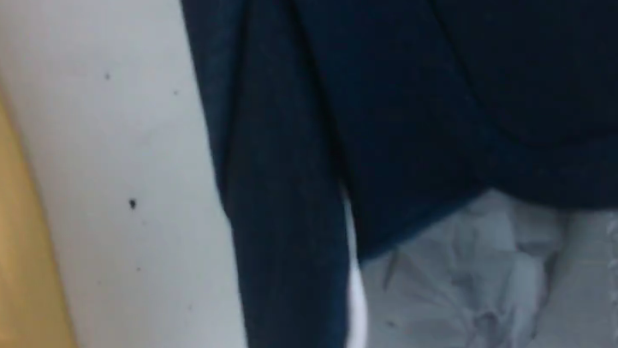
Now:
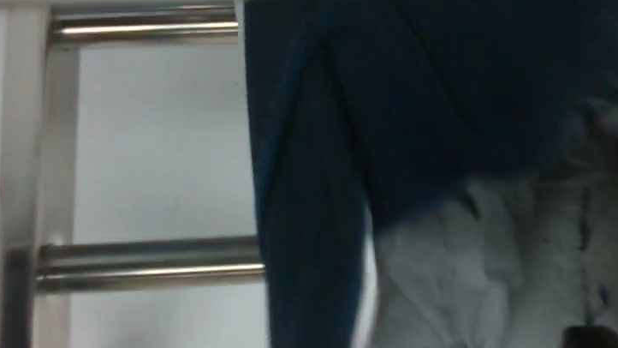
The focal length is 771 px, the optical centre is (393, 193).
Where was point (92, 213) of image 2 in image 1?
out of view
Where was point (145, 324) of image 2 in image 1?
out of view
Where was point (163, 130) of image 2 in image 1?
out of view
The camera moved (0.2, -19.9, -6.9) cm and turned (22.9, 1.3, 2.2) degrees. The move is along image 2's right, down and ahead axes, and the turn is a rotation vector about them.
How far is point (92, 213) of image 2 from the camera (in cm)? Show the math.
In image 1: out of view, so can't triangulate
Estimated depth ≈ 26.4 cm
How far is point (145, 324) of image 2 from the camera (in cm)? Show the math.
In image 1: out of view, so can't triangulate
Estimated depth ≈ 25.6 cm
